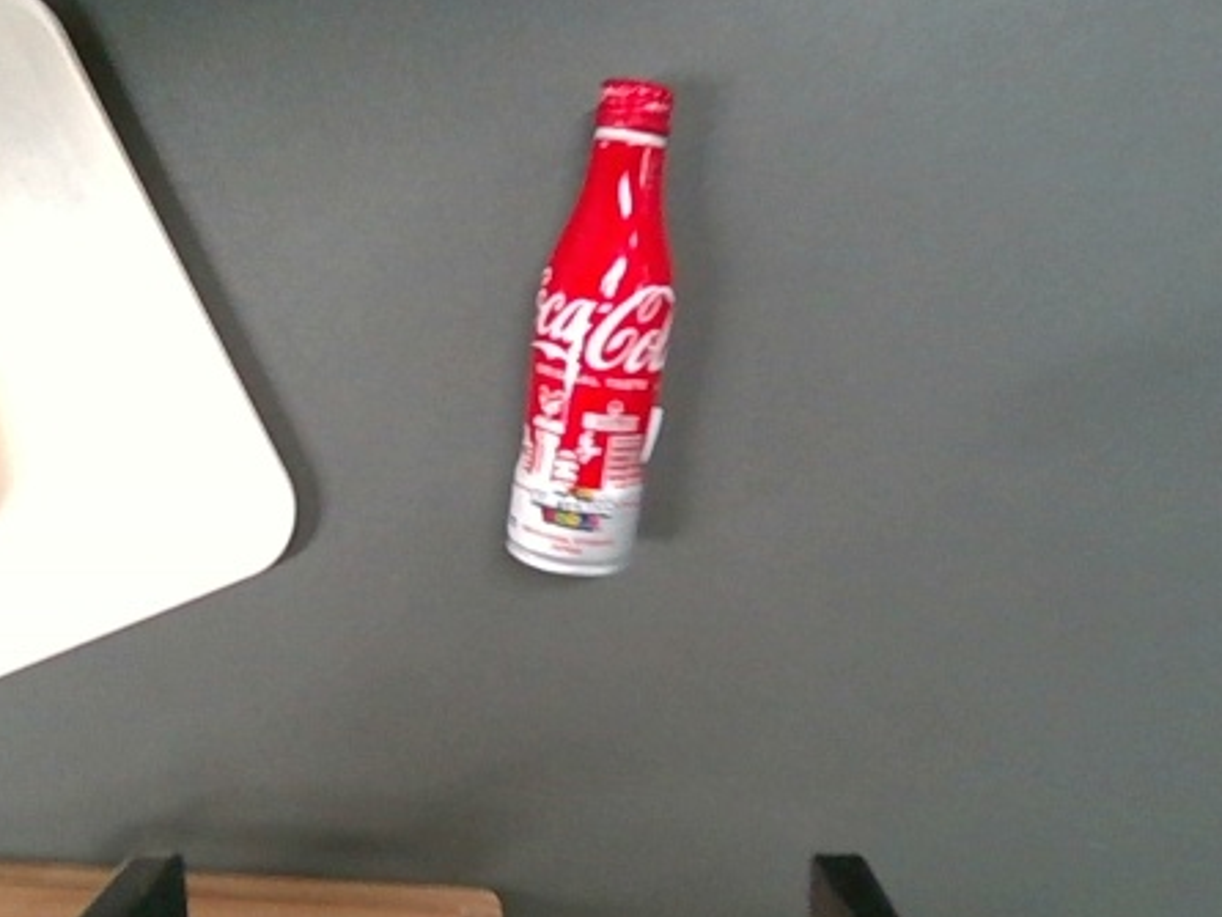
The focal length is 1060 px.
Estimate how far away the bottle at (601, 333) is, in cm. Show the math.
True size ≈ 18.3 cm
Opposite edges: (571, 572), (634, 82)
Apparent size = √((634 - 571)² + (572 - 82)²) = 494 px
Depth = focal length · true size / apparent size = 1060 · 18.3 / 494 = 39.3 cm
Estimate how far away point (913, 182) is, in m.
0.41
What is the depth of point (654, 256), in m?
0.38
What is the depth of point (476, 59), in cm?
41.5
